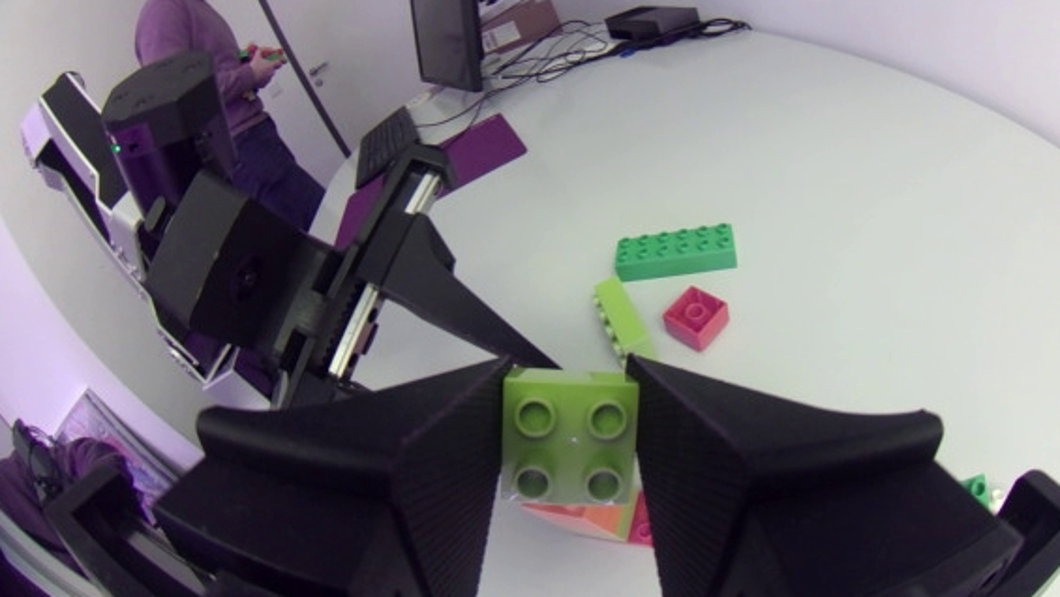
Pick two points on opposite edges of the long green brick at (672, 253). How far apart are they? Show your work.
Real size: about 9.3 cm
Opposite edges: (614, 261), (734, 245)
Size in the image = sqrt((734 - 614)^2 + (261 - 245)^2) = 121 px
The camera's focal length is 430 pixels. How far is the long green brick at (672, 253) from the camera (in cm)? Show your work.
Distance = focal length * real size / size in the image = 430 * 9.3 / 121 = 33.0 cm
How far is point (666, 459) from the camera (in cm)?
7.3
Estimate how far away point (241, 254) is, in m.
0.10
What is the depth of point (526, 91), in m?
0.86
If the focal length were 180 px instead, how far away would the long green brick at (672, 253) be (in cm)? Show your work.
Distance = focal length * real size / size in the image = 180 * 9.3 / 121 = 13.8 cm
